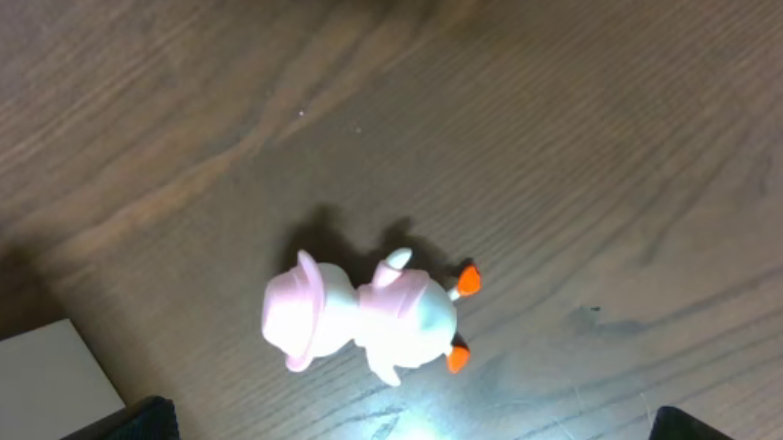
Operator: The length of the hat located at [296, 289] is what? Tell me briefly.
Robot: The physical length of the hat located at [296, 289] comes to roughly 5.4 cm.
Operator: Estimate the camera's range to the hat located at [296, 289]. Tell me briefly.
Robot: Looking through the camera, the hat located at [296, 289] is about 25.5 cm away.
